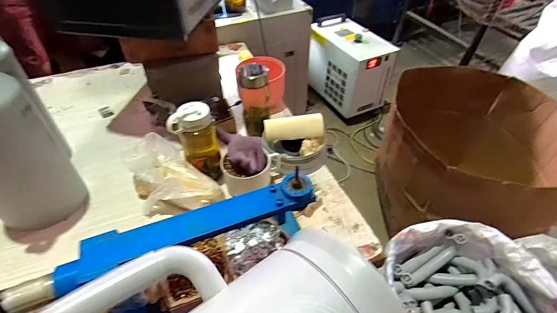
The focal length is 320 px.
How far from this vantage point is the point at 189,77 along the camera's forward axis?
851 millimetres

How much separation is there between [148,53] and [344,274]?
28.31 inches

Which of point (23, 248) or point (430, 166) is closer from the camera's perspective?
point (23, 248)

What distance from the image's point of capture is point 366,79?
1.875 meters

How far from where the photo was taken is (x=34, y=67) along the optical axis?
126.5 cm

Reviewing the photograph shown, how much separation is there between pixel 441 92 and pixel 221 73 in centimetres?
118.2

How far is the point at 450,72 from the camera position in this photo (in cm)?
159.1

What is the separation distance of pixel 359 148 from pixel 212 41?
1275 mm

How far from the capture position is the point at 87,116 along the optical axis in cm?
93.9

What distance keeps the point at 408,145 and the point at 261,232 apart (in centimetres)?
70.1

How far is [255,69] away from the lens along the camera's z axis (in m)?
0.755

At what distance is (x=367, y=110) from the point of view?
6.714 feet

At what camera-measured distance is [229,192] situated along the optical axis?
0.754 metres

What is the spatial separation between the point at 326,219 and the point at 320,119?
0.803 ft

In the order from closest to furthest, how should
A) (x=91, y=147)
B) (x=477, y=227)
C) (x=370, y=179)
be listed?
(x=477, y=227)
(x=91, y=147)
(x=370, y=179)

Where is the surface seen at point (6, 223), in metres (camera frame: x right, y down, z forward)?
(-0.571, 0.141, 0.675)

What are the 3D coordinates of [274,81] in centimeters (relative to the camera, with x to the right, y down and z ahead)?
(-1.2, -22.6, 96.5)

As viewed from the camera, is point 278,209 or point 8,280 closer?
point 278,209

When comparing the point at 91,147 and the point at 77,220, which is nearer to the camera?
the point at 77,220

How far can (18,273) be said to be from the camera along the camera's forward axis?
0.608 meters

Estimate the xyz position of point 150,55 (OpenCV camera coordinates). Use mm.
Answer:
(-312, -247, 783)

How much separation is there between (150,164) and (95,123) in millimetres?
325

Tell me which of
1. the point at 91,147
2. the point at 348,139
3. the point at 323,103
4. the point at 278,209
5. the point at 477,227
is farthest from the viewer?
the point at 323,103
